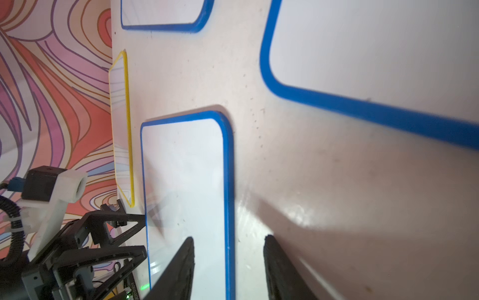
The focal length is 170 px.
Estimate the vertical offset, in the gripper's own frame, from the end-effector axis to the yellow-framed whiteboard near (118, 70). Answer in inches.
It's 2.7 in up.
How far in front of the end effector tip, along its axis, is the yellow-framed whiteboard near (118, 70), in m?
It's 0.331 m.
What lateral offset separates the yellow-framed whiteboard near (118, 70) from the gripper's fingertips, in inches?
9.7 in to the left or so.
